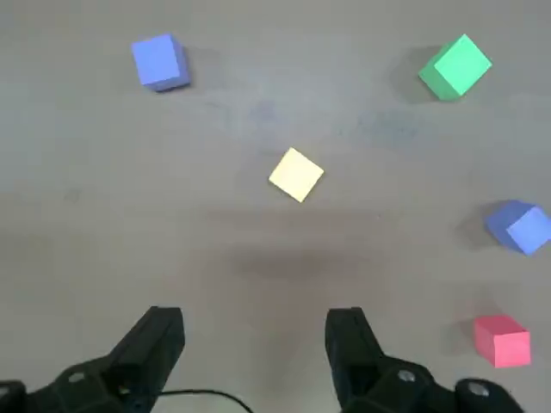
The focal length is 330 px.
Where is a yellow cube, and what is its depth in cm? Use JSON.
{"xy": [297, 175], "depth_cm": 50.2}
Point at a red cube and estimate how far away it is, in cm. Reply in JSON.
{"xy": [501, 340], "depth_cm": 55.6}
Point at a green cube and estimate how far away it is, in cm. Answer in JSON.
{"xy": [455, 65], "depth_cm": 48.2}
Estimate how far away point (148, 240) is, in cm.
58.6
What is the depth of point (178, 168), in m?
0.563
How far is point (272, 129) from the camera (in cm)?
55.1
